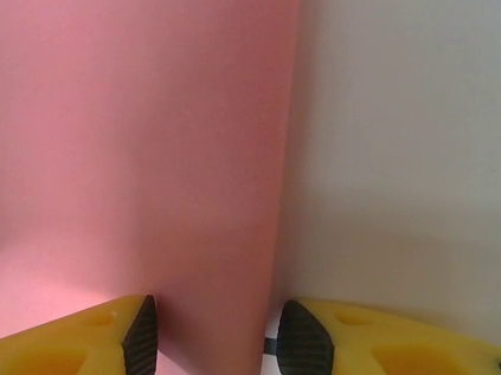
Input: How much higher or lower than the tool line is the paper at (100, 69), as seen by the wrist camera? No need to be exact.
Output: up 5 cm
Input: do i go right to grab the paper at (100, 69)?
Output: no
